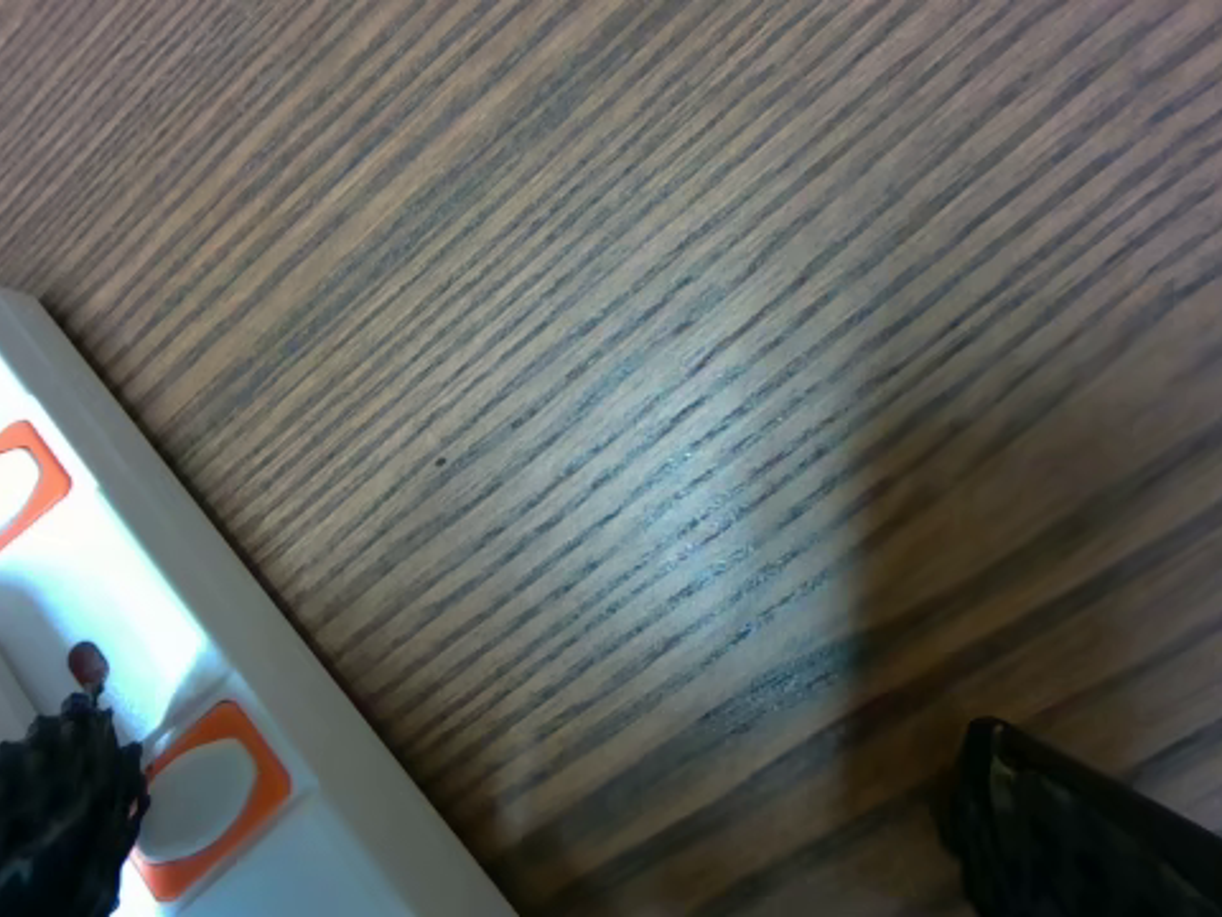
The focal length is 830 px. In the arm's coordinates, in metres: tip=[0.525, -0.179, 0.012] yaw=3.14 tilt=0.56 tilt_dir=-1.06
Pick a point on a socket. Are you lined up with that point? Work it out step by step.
Socket: pixel (6, 587)
Where the gripper would land: (596, 715)
Error right in the image: about -0.080 m
Error up in the image: about 0.017 m
Image right, in the arm's axes = (cos(yaw), sin(yaw)) = (cos(3.14), sin(3.14)) = (-1.000, 0.002)
Image up, in the arm's axes = (-sin(yaw), cos(yaw)) = (-0.002, -1.000)
Move = error right * image right + error up * image up = -0.080 * (-1.000, 0.002) + 0.017 * (-0.002, -1.000) = (0.080, -0.017) m
Target = tip + move = (0.525, -0.179) + (0.080, -0.017) = (0.605, -0.196) m
Distance to move = sqrt(0.080^2 + (-0.017)^2) = 0.082 m
Lined up (within 0.02 m)? 0.082 >= 0.02, so no
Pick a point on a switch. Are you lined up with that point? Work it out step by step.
Switch: pixel (194, 775)
Where the gripper would land: (596, 715)
Error right in the image: about -0.048 m
Error up in the image: about -0.006 m
Image right, in the arm's axes = (cos(yaw), sin(yaw)) = (cos(3.14), sin(3.14)) = (-1.000, 0.002)
Image up, in the arm's axes = (-sin(yaw), cos(yaw)) = (-0.002, -1.000)
Move = error right * image right + error up * image up = -0.048 * (-1.000, 0.002) + (-0.006) * (-0.002, -1.000) = (0.048, 0.006) m
Target = tip + move = (0.525, -0.179) + (0.048, 0.006) = (0.573, -0.173) m
Distance to move = sqrt(0.048^2 + 0.006^2) = 0.048 m
Lined up (within 0.02 m)? 0.048 >= 0.02, so no
